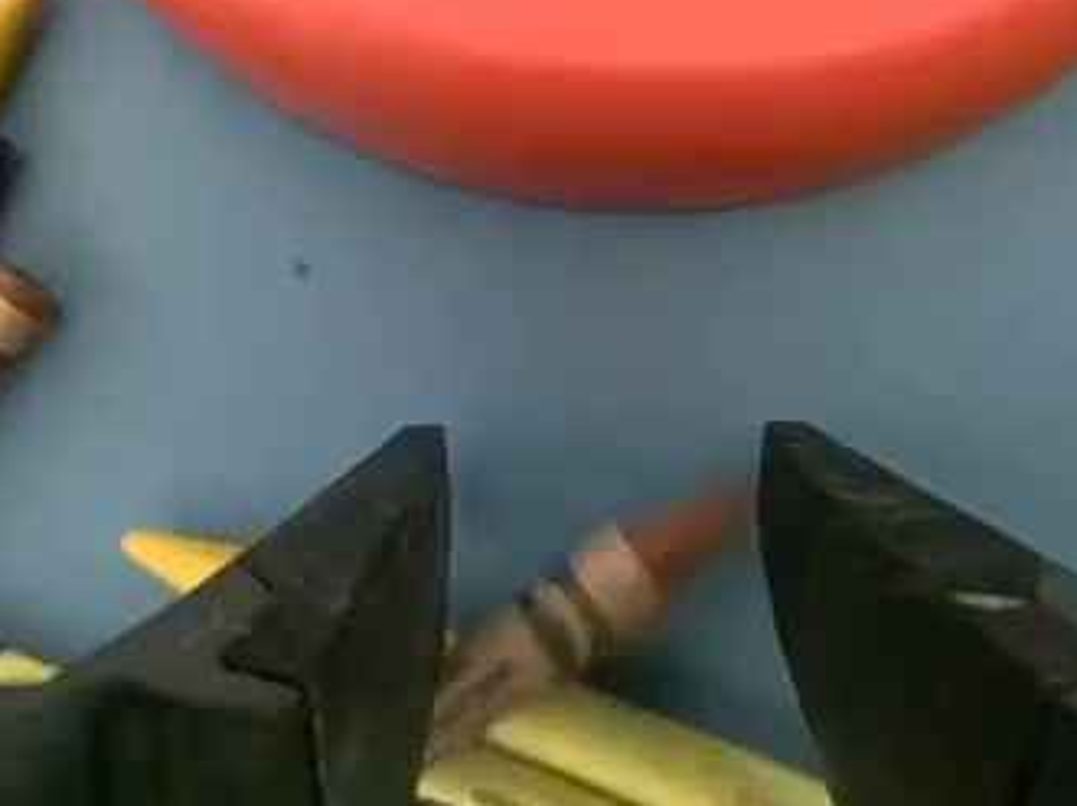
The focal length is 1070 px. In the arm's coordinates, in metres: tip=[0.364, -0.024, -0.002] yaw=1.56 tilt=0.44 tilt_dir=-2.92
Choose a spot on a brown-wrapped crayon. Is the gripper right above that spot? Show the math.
Brown-wrapped crayon: pixel (592, 598)
Where the gripper would land: (619, 482)
Offset right in the picture ≈ -0.003 m
Offset up in the picture ≈ -0.011 m
Picture right, in the arm's axes = (cos(yaw), sin(yaw)) = (cos(1.56), sin(1.56)) = (0.011, 1.000)
Picture up, in the arm's axes = (-sin(yaw), cos(yaw)) = (-1.000, 0.011)
Move = offset right × picture right + offset up × picture up = -0.003 × (0.011, 1.000) + (-0.011) × (-1.000, 0.011) = (0.011, -0.003) m
Target = tip + move = (0.364, -0.024) + (0.011, -0.003) = (0.375, -0.027) m
Distance to move = √(0.011² + (-0.003)²) = 0.011 m
Lined up (within 0.02 m)? 0.011 < 0.02, so yes
